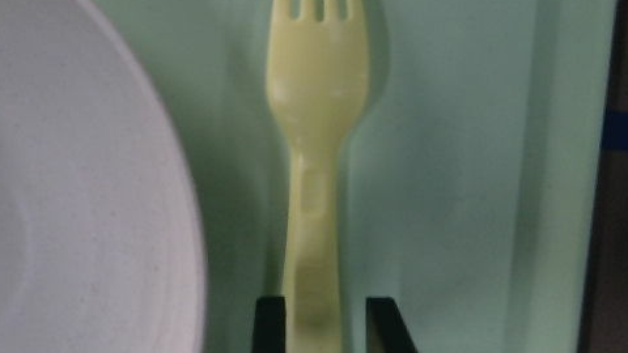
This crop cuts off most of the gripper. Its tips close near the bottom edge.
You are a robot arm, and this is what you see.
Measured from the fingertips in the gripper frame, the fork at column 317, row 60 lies 0.2 cm to the left, 7.3 cm up and 0.4 cm forward.
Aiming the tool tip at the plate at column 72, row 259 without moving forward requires 7.2 cm to the left and 1.5 cm up.
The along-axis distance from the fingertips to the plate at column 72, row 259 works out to 1.7 cm.
